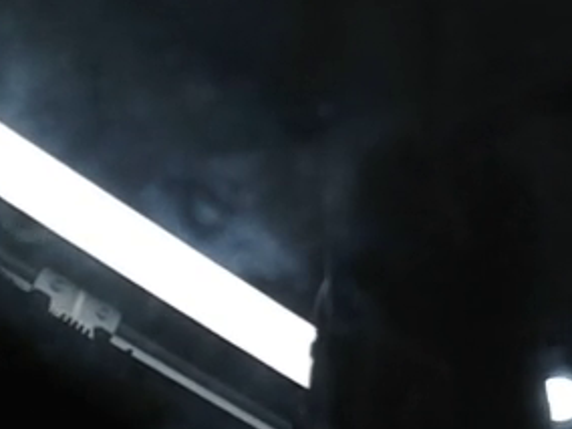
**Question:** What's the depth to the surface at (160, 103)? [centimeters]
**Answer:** 8.9 cm

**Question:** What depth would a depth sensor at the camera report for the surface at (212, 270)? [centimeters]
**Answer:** 9.0 cm

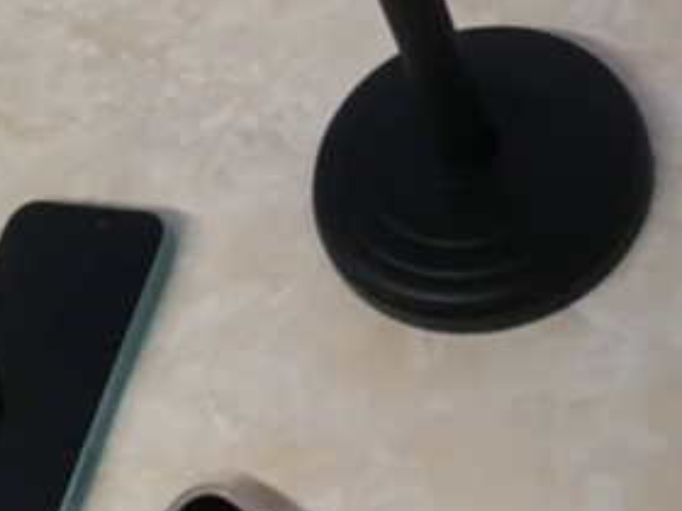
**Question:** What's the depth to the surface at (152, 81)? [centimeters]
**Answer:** 47.8 cm

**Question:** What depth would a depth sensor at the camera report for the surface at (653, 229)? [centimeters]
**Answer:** 38.3 cm

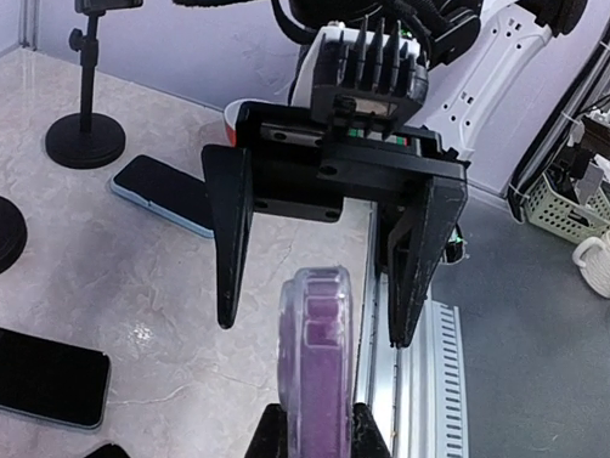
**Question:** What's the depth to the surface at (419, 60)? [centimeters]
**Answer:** 13.7 cm

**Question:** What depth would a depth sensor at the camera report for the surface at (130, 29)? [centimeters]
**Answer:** 68.1 cm

